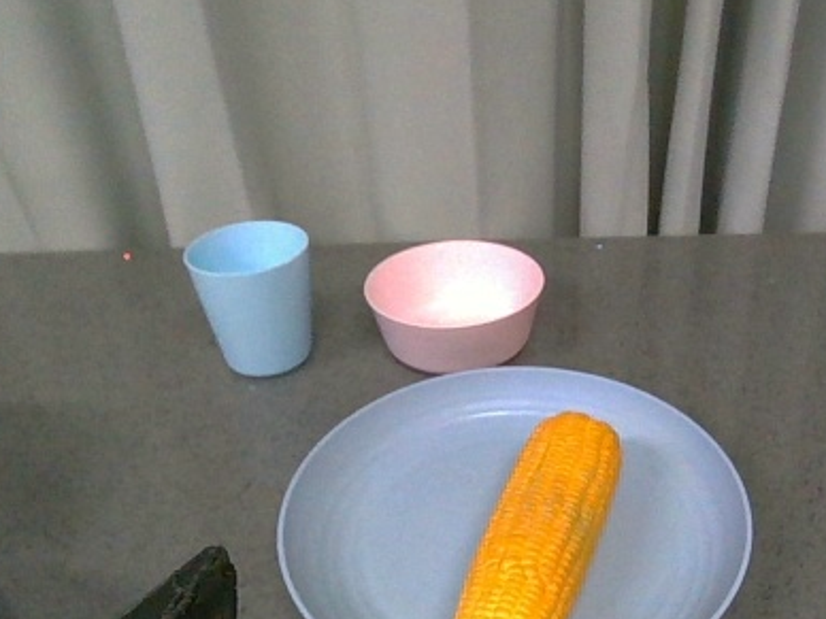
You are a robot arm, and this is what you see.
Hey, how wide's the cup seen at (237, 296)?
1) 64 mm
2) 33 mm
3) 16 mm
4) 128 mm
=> 1
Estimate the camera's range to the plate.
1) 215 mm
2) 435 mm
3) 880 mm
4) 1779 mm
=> 2
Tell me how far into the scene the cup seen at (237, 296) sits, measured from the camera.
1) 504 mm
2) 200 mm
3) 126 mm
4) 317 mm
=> 1
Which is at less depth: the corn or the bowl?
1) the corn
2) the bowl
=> 1
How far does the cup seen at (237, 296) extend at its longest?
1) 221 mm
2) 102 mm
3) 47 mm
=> 2
